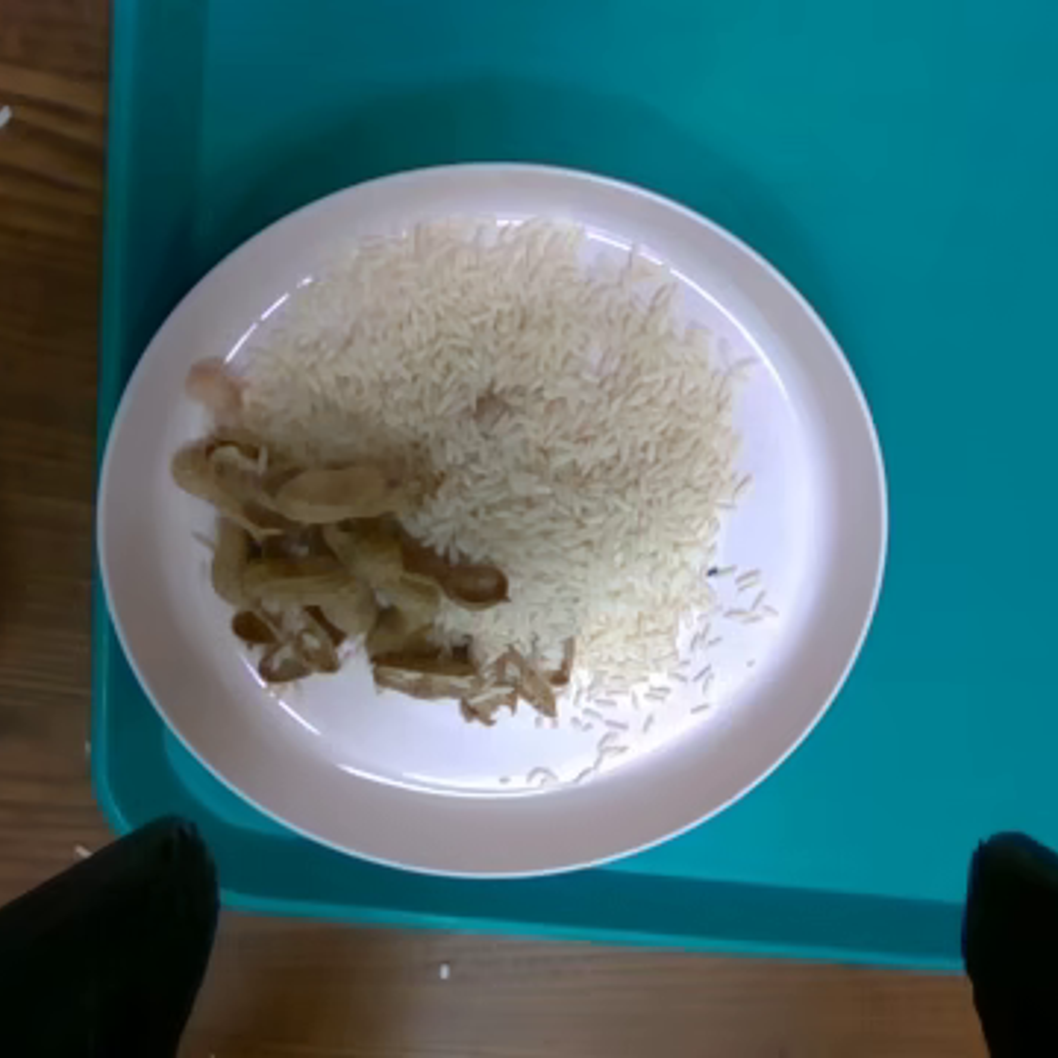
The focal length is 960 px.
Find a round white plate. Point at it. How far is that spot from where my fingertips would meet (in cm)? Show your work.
Where the fingertips would meet: pixel (583, 869), depth: about 9.5 cm
Round white plate: pixel (424, 792), depth: about 26.8 cm
Ahead = object depth - fingertip depth = 26.8 - 9.5 = 17.3 cm
Right of the fingertips: about -4.6 cm
Down from the fingertips: about 3.9 cm
Total distance = sqrt(ahead^2 + right^2 + down^2) = sqrt(17.3^2 + (-4.6)^2 + 3.9^2) = 18.3 cm
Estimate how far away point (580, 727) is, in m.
0.265
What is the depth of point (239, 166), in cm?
20.4
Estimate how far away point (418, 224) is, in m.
0.204
